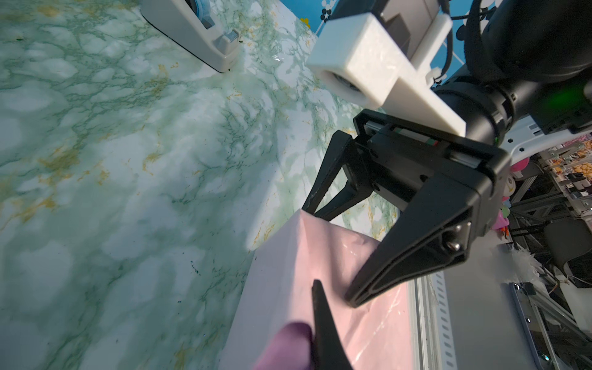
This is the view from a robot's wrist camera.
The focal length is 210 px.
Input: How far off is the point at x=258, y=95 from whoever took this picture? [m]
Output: 0.325 metres
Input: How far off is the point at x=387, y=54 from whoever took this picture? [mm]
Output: 76 millimetres
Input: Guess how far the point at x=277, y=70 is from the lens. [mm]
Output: 380 millimetres
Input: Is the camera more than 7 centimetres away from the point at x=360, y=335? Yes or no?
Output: yes
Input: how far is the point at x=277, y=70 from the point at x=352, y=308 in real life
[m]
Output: 0.370 metres
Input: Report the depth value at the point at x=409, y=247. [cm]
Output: 10.2 centimetres
